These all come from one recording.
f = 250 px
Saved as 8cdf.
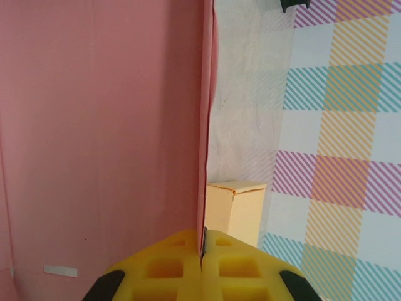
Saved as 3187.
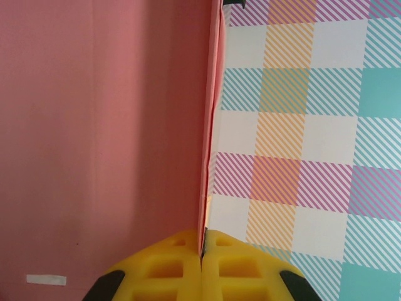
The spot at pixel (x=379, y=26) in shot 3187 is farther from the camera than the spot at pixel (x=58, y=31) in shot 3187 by 33.5 cm.
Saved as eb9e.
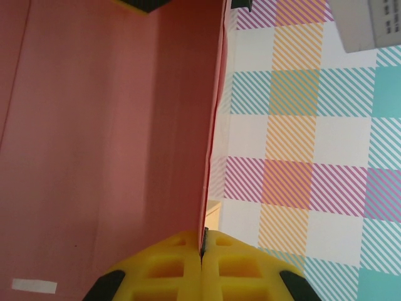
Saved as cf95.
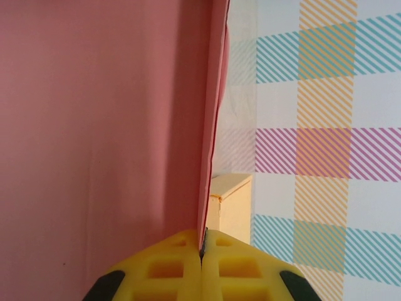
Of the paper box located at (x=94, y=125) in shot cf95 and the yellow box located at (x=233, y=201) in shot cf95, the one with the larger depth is the yellow box.
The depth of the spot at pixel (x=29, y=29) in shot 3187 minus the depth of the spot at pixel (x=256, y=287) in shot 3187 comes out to 4.0 cm.
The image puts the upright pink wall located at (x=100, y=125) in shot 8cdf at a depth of 11.6 cm.
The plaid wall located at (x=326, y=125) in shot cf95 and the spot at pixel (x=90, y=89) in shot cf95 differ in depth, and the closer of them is the spot at pixel (x=90, y=89) in shot cf95.
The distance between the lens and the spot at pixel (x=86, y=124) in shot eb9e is 10.2 cm.
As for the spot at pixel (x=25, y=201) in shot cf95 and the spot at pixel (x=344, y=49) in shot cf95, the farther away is the spot at pixel (x=344, y=49) in shot cf95.
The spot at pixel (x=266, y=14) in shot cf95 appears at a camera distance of 46.2 cm.
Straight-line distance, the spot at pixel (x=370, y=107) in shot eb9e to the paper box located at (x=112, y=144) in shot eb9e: 47.3 cm.
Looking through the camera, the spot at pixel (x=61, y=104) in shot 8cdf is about 12.0 cm away.
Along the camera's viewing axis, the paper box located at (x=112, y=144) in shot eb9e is 10.1 cm out.
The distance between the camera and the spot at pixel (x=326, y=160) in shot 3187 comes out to 45.3 cm.
